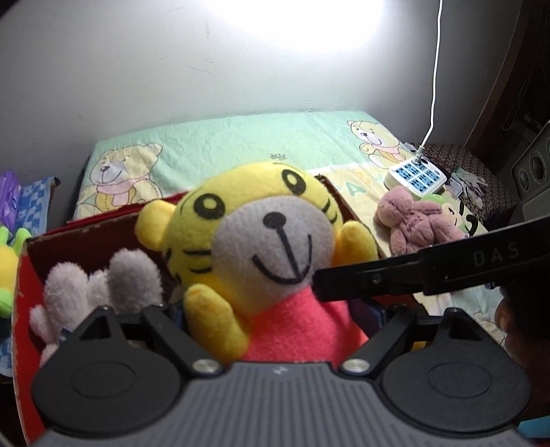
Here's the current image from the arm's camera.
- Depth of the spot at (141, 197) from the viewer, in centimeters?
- about 36 cm
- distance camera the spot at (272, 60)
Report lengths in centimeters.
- about 51 cm
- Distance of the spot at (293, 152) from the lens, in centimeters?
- about 50 cm
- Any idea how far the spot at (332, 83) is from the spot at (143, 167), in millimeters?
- about 534 mm
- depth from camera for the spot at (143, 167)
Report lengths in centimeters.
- about 41 cm
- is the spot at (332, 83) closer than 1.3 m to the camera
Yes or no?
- yes
